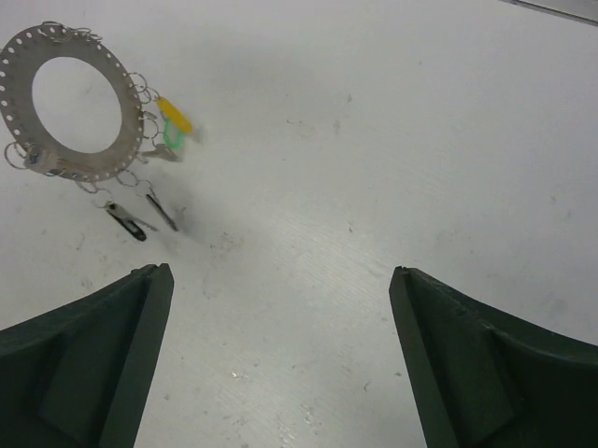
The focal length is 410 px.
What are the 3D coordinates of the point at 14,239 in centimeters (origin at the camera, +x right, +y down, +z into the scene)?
(-35.6, 1.9, 49.3)

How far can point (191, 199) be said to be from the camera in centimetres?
44.0

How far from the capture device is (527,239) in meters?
0.343

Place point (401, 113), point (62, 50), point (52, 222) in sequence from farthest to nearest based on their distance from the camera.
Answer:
point (52, 222) > point (401, 113) > point (62, 50)

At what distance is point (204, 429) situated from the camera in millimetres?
372

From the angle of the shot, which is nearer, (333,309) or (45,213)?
(333,309)

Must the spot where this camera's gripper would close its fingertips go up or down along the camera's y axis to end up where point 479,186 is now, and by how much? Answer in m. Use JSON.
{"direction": "up", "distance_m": 0.052}

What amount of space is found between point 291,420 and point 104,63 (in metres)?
0.364

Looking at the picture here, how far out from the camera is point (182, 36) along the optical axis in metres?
0.504

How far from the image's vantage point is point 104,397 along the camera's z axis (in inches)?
3.77

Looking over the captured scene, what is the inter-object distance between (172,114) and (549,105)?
379mm

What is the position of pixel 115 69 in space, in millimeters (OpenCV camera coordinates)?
(-172, -145, 372)

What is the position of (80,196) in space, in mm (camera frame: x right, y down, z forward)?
(-264, -33, 481)

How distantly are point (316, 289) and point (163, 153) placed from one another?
0.241 m

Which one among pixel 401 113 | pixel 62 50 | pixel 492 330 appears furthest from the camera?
pixel 401 113

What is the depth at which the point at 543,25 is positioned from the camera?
15.23 inches

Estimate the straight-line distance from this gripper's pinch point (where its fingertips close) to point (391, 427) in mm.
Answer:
251

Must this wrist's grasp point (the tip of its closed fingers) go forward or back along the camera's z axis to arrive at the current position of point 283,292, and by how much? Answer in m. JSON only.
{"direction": "forward", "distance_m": 0.237}

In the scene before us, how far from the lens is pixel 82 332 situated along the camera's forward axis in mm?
86

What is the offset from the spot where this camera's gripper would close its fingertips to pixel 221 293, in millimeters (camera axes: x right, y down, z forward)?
(-70, 51, 253)

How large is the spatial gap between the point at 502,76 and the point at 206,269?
344 millimetres

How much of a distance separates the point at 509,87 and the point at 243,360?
357mm

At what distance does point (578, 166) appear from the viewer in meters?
0.347

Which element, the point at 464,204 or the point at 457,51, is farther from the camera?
the point at 457,51

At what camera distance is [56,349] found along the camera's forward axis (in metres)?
0.076

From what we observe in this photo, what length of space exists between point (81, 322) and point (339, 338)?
0.979ft

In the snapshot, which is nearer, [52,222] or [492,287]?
[492,287]
